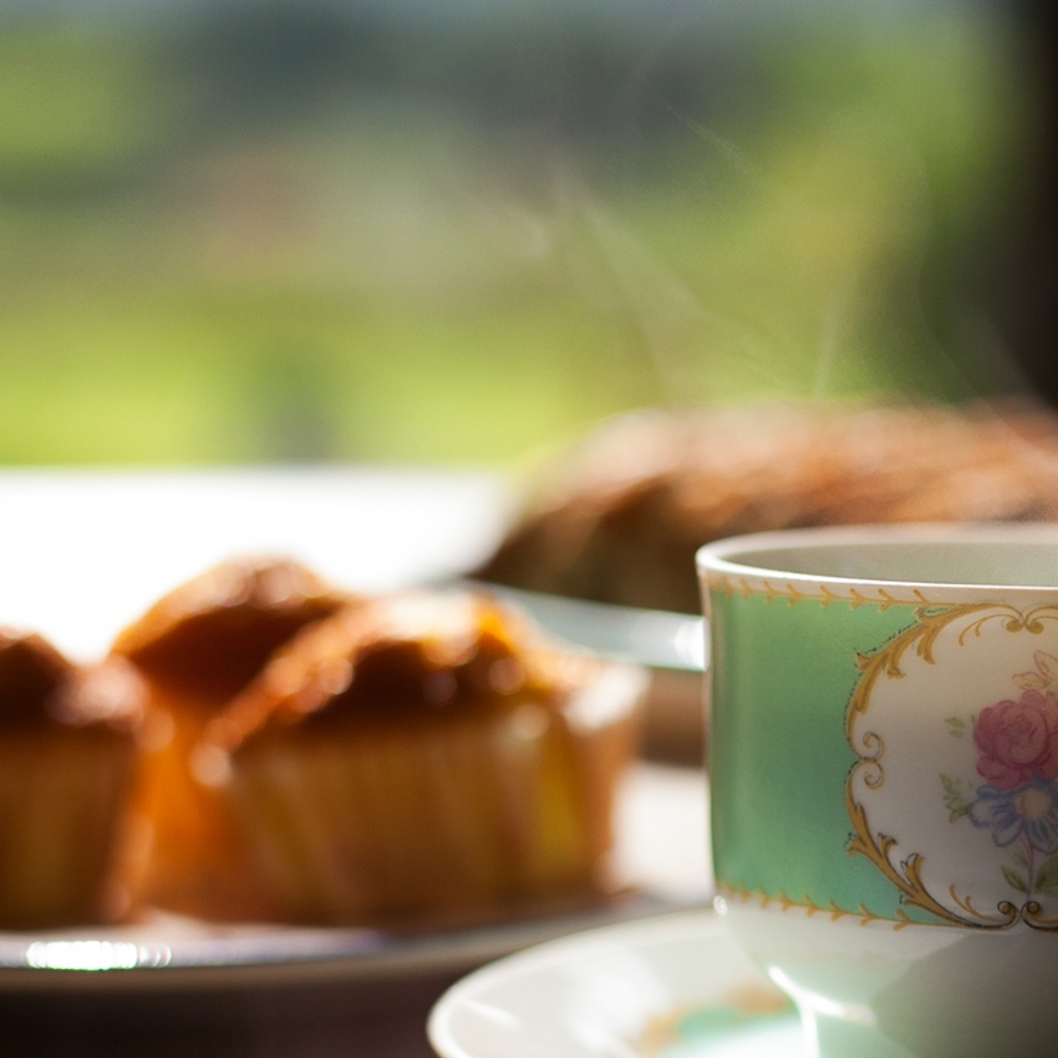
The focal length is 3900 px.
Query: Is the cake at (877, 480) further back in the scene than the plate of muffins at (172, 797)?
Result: yep
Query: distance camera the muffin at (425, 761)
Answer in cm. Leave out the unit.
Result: 57.6
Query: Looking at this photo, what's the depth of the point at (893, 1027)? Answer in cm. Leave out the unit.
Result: 46.2
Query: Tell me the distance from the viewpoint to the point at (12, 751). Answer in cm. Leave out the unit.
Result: 56.8
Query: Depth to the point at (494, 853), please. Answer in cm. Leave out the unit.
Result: 58.4
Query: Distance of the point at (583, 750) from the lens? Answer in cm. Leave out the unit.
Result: 59.3
